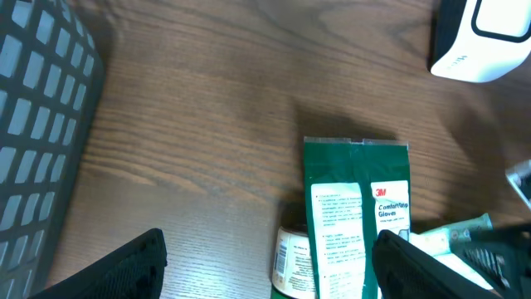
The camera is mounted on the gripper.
[request] To move the teal packet located at (357, 171) toward the frame edge it is already nearest, should the wrist yaw left or right?
[reply] left
[request] Would shoving the teal packet located at (357, 171) leftward bring it closer to the middle of the picture?
[reply] yes
